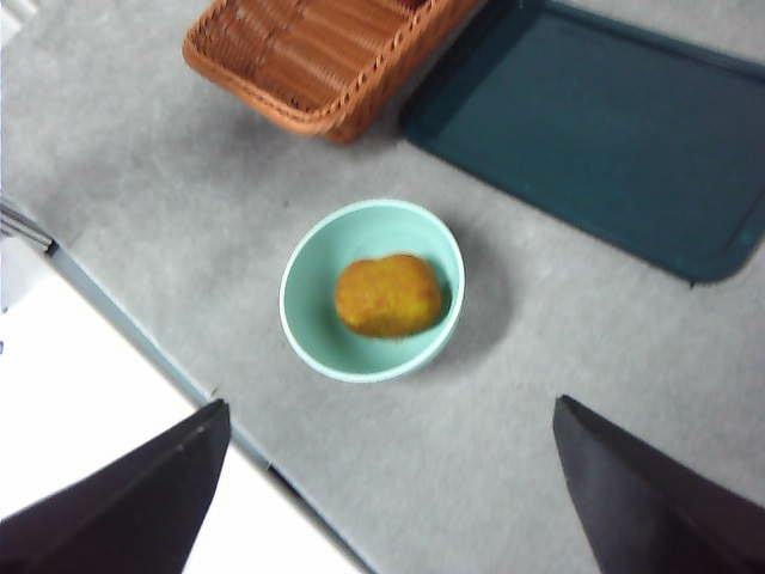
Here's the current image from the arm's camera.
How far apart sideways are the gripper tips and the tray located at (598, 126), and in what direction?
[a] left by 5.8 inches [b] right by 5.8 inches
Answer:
b
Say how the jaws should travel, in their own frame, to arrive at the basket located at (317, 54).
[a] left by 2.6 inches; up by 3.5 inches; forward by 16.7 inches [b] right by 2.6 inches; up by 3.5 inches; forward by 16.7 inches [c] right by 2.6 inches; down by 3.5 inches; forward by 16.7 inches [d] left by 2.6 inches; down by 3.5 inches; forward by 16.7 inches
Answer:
a
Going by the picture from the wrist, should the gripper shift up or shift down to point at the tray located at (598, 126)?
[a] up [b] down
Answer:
a
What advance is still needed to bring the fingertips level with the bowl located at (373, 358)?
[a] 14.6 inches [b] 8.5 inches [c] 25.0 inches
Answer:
b
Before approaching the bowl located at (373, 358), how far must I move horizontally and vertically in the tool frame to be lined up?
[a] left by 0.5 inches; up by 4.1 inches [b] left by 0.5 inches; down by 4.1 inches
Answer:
b
